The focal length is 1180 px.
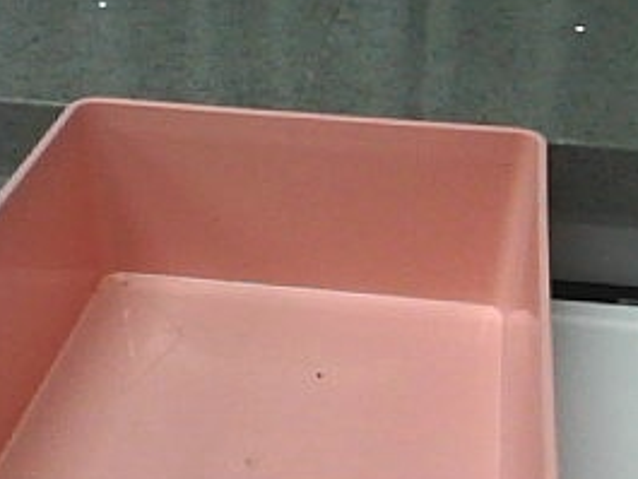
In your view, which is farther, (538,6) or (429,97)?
(538,6)

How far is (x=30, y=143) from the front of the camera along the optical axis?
0.63 m

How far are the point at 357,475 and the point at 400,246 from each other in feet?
0.49

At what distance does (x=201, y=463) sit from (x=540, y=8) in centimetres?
40.7

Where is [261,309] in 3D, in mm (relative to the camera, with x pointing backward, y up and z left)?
(-617, -36, 30)

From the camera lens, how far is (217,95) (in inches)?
25.09

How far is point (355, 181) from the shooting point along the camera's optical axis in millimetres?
600

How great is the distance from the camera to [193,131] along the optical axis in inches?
23.57

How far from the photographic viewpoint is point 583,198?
610 mm

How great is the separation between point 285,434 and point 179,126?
16.9 centimetres

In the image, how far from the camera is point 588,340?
60.5 centimetres

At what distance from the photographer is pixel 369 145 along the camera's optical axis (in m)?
0.59

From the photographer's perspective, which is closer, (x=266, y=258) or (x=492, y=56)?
(x=266, y=258)

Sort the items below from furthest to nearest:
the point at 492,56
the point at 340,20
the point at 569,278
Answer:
the point at 340,20, the point at 492,56, the point at 569,278

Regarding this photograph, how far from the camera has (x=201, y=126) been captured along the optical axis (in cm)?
59.7

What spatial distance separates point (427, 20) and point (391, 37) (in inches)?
1.51

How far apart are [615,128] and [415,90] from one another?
0.11m

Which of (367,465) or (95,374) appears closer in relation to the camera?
(367,465)

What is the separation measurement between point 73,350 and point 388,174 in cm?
17.9

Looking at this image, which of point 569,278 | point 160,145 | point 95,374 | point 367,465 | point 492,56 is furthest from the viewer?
point 492,56

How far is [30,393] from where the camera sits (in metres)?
0.55

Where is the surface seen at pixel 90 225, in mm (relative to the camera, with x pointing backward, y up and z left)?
(-618, 7, 119)

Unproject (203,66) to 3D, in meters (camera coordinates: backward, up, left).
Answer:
(-0.673, 0.097, 0.065)
